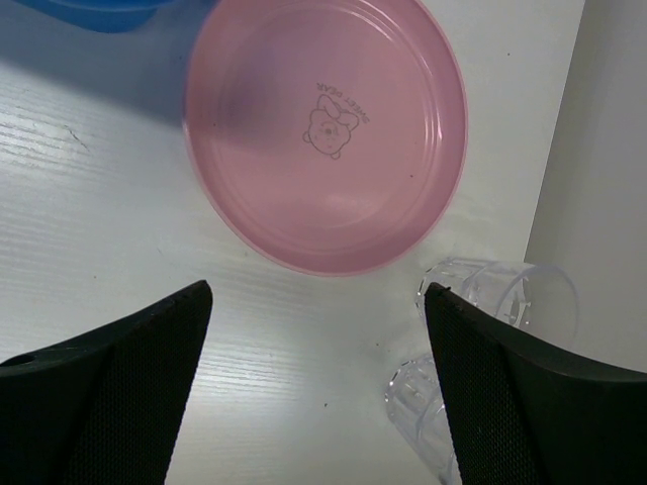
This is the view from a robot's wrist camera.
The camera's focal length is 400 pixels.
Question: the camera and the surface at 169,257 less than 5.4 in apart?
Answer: No.

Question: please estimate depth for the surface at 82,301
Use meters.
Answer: That's 0.227 m.

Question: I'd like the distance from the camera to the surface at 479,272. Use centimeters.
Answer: Around 28.2 cm.

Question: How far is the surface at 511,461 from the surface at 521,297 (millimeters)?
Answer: About 288 mm, straight-line.

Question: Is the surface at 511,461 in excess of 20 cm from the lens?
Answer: No.

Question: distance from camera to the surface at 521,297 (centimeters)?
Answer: 33.8 cm or so.

